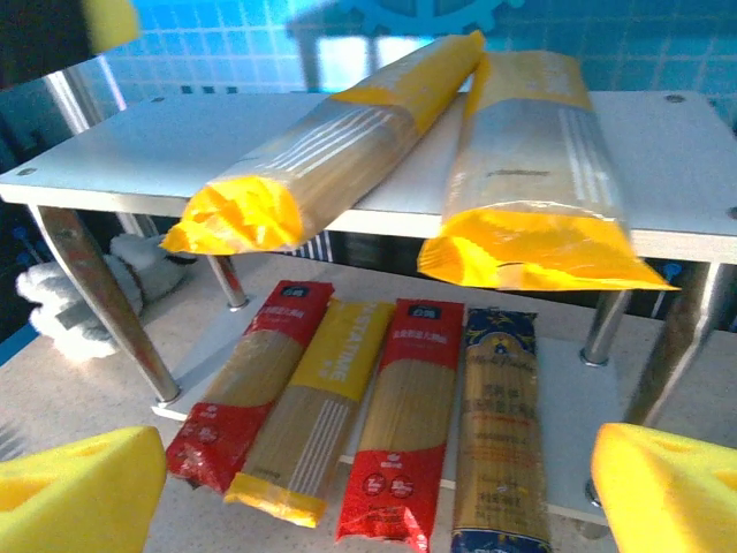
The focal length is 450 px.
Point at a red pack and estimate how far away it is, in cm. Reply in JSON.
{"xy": [389, 501], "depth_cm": 37.4}
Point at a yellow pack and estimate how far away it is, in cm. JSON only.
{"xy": [282, 480], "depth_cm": 40.3}
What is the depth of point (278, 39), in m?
0.584
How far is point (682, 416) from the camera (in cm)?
50.6
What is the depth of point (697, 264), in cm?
22.5
